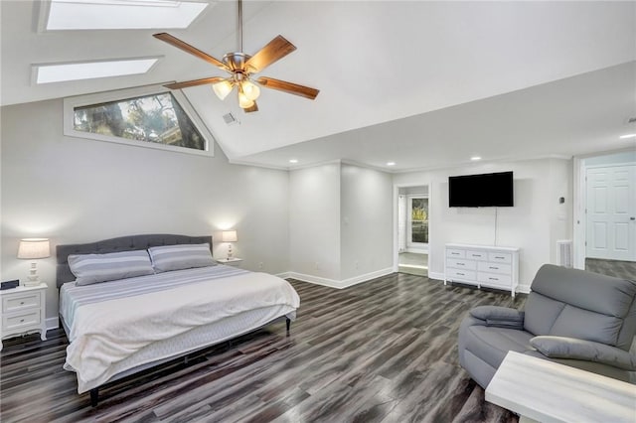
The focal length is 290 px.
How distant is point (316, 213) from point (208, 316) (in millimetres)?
3471

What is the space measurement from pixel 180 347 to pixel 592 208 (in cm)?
982

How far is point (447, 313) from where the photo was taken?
416cm

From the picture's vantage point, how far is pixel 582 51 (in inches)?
84.7

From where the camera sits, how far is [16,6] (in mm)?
1708

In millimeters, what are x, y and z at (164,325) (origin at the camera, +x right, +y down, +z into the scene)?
(-1329, 985, 2482)

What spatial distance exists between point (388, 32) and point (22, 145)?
4381 mm

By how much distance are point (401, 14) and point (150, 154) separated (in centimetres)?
400

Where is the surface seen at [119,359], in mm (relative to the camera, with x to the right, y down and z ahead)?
(-1538, 1153, 2225)

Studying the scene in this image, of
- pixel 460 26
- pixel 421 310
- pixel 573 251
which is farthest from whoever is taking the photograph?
pixel 573 251

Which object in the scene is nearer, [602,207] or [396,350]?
[396,350]

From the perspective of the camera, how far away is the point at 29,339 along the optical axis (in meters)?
3.34

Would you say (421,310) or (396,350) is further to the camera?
(421,310)

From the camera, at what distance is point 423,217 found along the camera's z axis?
32.9ft

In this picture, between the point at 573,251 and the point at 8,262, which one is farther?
the point at 573,251

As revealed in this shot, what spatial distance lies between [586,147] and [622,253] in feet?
15.2

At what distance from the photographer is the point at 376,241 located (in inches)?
253

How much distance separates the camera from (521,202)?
532cm

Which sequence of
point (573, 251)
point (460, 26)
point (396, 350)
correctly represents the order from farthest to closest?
point (573, 251) > point (396, 350) > point (460, 26)

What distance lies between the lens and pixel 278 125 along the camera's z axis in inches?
171

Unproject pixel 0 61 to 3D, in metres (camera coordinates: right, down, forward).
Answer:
(-2.46, -1.17, 2.22)

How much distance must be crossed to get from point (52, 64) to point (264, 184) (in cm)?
383

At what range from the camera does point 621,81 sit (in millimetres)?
2318
